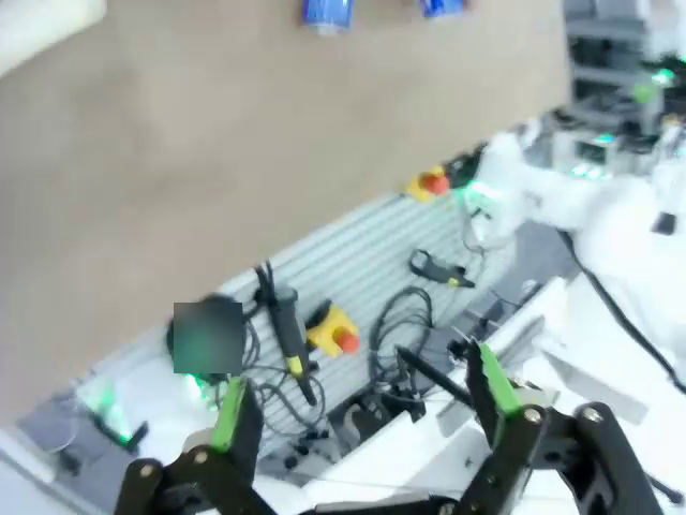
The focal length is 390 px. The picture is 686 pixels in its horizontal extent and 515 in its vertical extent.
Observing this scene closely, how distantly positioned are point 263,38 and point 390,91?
189 mm

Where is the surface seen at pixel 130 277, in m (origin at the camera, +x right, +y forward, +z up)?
(-0.240, 0.392, -0.016)

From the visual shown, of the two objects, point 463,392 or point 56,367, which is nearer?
point 56,367

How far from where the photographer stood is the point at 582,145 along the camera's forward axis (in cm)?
217.2

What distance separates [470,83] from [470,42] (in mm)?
67

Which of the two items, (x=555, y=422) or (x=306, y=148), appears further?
(x=306, y=148)

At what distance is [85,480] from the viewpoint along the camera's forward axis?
135.6 centimetres

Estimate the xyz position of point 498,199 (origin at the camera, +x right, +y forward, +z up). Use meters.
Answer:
(0.331, 0.780, 0.137)

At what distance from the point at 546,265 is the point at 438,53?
2.749m

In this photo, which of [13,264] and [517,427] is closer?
[517,427]

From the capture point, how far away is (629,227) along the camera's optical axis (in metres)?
0.555

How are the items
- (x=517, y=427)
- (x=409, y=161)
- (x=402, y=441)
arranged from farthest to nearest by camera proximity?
(x=402, y=441) → (x=409, y=161) → (x=517, y=427)

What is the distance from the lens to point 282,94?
1.334 feet

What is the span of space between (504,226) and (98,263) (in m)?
0.798

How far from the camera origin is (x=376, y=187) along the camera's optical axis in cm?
53.4

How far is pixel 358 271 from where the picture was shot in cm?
76.8

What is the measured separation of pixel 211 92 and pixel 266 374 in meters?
0.536

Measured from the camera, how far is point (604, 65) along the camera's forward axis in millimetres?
1868

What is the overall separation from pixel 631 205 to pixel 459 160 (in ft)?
1.217

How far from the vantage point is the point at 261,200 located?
1.467ft

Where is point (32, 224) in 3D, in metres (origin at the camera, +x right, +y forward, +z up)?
(-0.319, 0.306, 0.039)

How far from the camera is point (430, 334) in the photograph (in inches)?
38.15

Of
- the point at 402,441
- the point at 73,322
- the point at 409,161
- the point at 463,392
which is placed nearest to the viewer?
the point at 73,322
